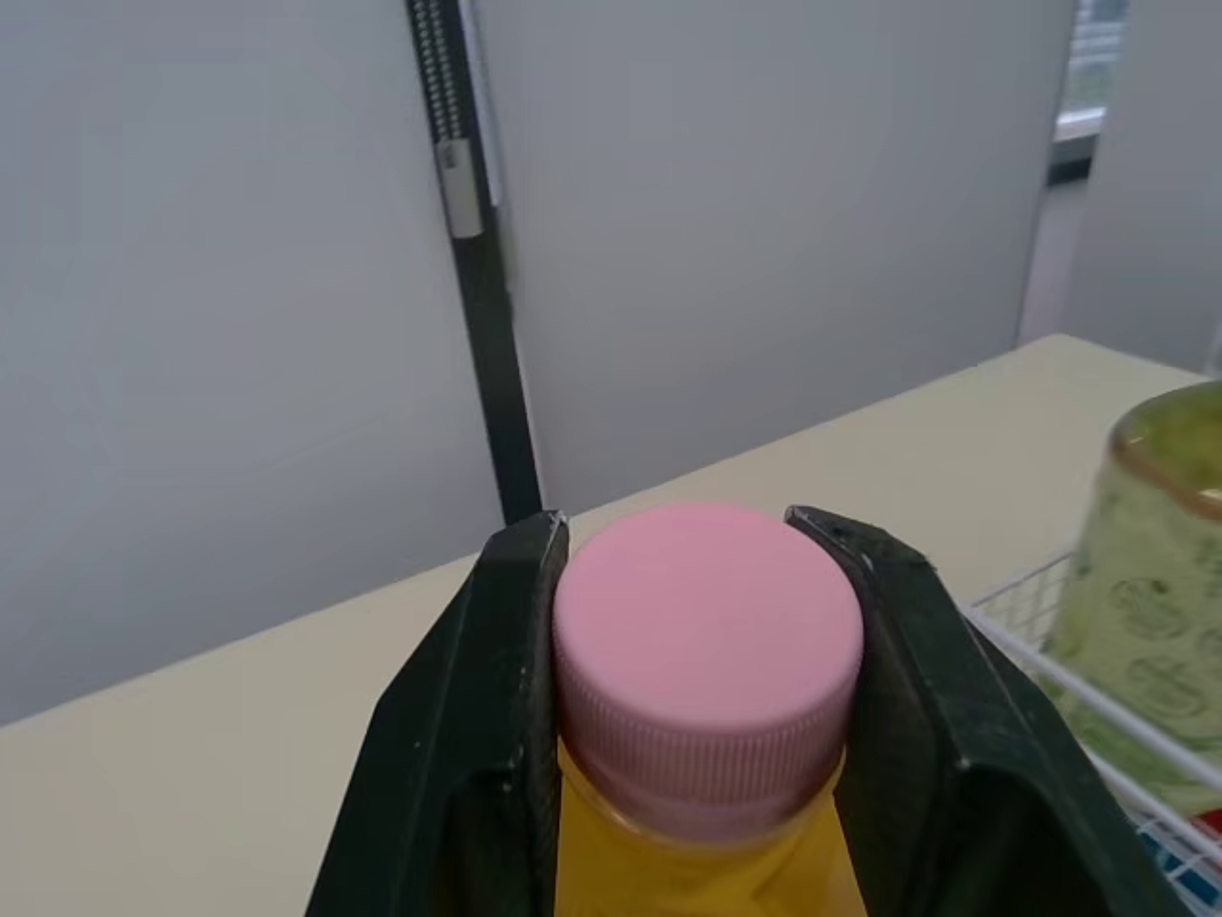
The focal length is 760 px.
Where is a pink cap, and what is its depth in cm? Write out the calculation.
Pixel: (707, 625)
Endpoints: (708, 505), (708, 839)
Size in pixels = 839 - 505 = 334 px
True size ≈ 3.5 cm
Depth = focal length × true size / size in pixels = 760 × 3.5 / 334 = 8.0 cm
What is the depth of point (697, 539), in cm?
8.4
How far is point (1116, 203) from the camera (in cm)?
87.7
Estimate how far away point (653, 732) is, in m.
0.07
